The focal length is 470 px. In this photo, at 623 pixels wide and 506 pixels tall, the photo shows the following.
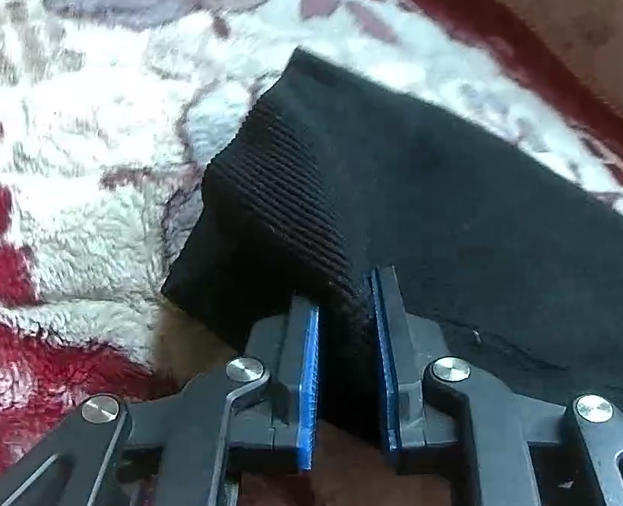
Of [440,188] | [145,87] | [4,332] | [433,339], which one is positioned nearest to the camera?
[433,339]

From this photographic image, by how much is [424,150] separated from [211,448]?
12.1 cm

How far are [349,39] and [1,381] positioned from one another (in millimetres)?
240

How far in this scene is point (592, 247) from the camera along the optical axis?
0.169m

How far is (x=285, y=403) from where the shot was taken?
80 mm

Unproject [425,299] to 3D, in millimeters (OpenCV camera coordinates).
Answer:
(32, 14, 130)

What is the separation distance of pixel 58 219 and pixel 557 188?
0.191 m

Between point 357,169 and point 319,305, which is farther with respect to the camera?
point 357,169

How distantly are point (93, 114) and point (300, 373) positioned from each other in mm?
137

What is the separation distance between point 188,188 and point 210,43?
0.278ft

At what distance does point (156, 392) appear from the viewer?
0.418 feet

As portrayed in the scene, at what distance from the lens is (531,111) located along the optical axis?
28.2 cm

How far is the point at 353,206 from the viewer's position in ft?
0.412

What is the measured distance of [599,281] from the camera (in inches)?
6.44

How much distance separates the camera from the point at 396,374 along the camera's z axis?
0.082 m

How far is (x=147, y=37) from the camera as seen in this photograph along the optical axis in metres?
0.194

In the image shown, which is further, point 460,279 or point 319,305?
point 460,279

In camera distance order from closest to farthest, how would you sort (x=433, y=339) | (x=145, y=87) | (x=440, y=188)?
(x=433, y=339) → (x=440, y=188) → (x=145, y=87)

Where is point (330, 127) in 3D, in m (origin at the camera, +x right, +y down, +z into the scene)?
(0.006, -0.038, 0.139)

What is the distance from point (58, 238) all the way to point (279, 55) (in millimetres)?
139

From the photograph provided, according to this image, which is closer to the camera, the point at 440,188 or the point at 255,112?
the point at 255,112

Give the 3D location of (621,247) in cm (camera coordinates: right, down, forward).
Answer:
(13.9, 0.3, 17.8)

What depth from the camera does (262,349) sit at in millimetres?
94
